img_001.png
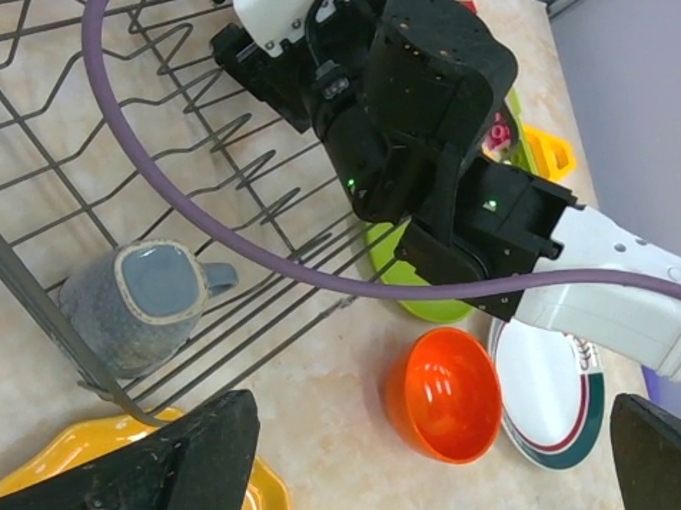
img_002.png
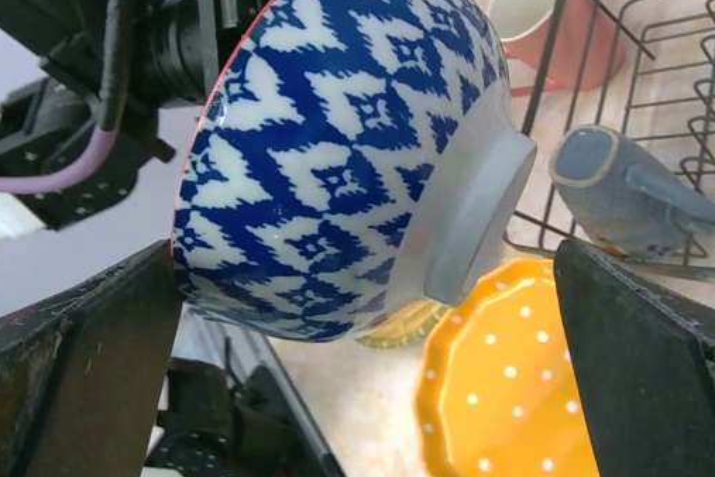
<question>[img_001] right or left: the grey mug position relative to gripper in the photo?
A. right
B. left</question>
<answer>B</answer>
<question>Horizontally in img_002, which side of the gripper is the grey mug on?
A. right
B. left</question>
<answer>A</answer>
